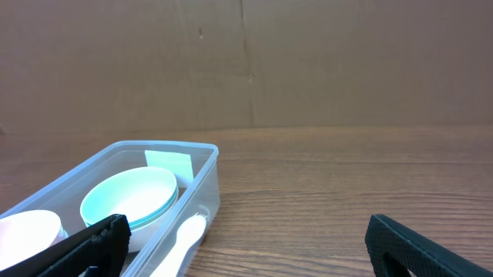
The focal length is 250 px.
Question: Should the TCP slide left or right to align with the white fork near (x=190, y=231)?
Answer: Left.

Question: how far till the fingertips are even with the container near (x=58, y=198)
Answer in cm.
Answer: 17.4 cm.

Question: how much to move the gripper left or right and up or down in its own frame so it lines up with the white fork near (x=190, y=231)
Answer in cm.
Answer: Left by 7.1 cm, then down by 17.5 cm.

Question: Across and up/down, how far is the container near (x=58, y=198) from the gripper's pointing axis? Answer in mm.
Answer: Left by 231 mm, then down by 125 mm.

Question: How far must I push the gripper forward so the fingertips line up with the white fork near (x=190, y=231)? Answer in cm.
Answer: 17.3 cm.

